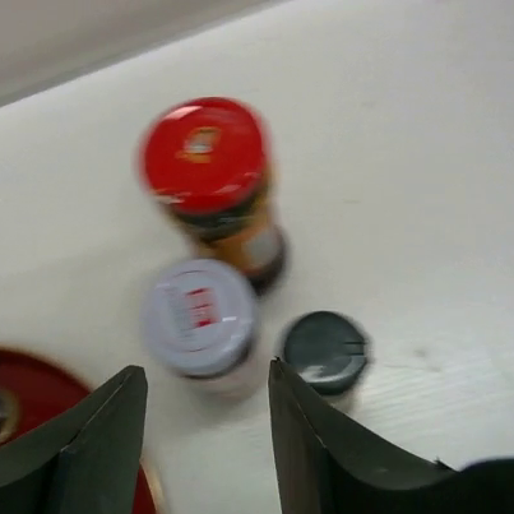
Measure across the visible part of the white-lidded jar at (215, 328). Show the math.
True size ≈ 5.9 cm
Endpoints: (145, 340), (257, 322)
Size in pixels = √((257 − 145)² + (340 − 322)²) = 113 px
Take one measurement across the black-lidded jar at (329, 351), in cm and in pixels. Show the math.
True size ≈ 3.9 cm
Endpoints: (295, 321), (360, 379)
Size in pixels = √((360 − 295)² + (379 − 321)²) = 87 px
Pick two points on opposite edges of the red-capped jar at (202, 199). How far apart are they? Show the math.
True size ≈ 5.4 cm
Endpoints: (162, 207), (269, 188)
Size in pixels = √((269 − 162)² + (207 − 188)²) = 109 px
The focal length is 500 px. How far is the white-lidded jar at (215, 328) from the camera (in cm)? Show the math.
Distance from the camera = focal length × true size ÷ size in pixels = 500 × 5.9 ÷ 113 = 26.1 cm
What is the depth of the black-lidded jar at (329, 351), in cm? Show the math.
Distance from the camera = focal length × true size ÷ size in pixels = 500 × 3.9 ÷ 87 = 22.4 cm
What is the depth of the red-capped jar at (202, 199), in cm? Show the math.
Distance from the camera = focal length × true size ÷ size in pixels = 500 × 5.4 ÷ 109 = 24.8 cm
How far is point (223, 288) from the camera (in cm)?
26.1
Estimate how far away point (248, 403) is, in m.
0.334
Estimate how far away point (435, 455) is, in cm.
30.0
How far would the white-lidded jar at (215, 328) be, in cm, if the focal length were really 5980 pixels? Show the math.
Distance from the camera = focal length × true size ÷ size in pixels = 5980 × 5.9 ÷ 113 = 312.2 cm
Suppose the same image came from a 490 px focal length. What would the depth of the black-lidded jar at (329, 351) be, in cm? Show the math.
Distance from the camera = focal length × true size ÷ size in pixels = 490 × 3.9 ÷ 87 = 22.0 cm
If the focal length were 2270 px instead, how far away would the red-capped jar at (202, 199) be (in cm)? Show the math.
Distance from the camera = focal length × true size ÷ size in pixels = 2270 × 5.4 ÷ 109 = 112.5 cm
